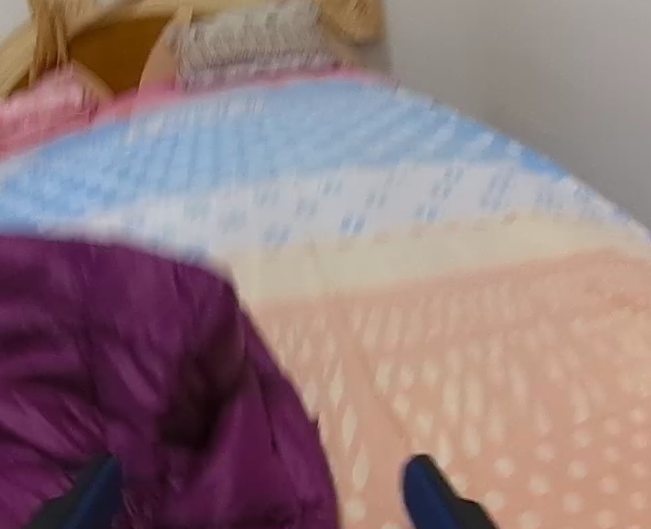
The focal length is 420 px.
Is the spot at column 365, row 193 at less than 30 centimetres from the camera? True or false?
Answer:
false
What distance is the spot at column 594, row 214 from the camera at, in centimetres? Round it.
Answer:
About 36 centimetres.
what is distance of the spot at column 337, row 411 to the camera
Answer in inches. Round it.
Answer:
It's about 7 inches away.
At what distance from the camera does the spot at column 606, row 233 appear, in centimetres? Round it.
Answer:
Depth: 32 centimetres.
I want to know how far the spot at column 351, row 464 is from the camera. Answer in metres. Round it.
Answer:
The depth is 0.15 metres.
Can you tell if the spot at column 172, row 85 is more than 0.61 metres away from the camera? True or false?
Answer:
true
